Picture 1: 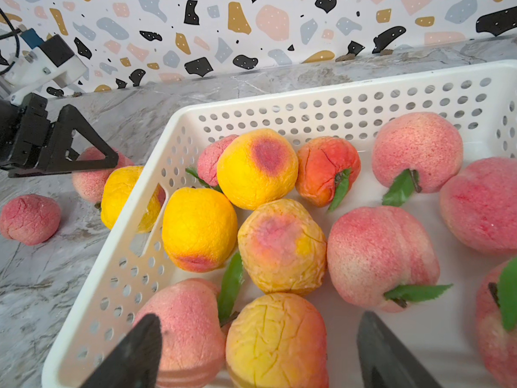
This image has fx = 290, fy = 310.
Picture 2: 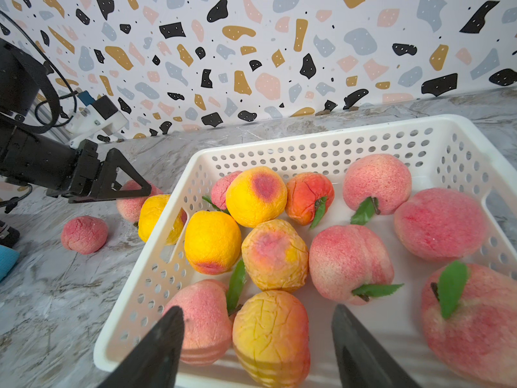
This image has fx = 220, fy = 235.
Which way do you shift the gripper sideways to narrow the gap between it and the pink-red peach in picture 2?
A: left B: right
B
